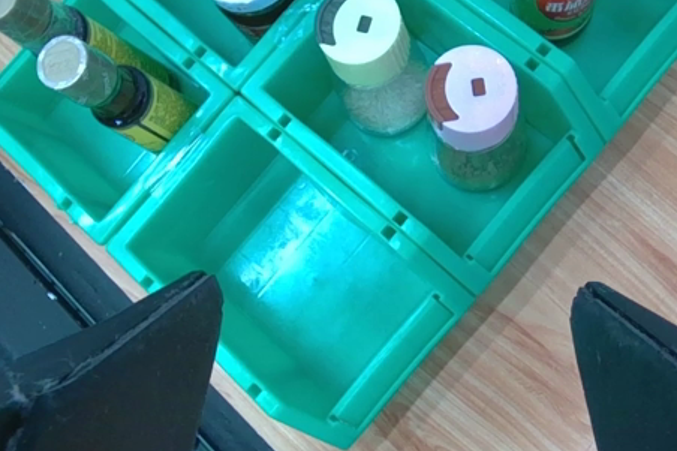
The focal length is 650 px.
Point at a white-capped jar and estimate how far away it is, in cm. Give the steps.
Position in the image: (361, 33)
Edges: (336, 74), (410, 43)
Size in the image = sqrt((410 - 336)^2 + (74 - 43)^2) = 80 px
True size: about 4.4 cm
Depth = focal length * true size / size in the image = 650 * 4.4 / 80 = 35.8 cm
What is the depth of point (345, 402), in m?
0.373
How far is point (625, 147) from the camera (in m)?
0.417
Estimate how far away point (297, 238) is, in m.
0.440
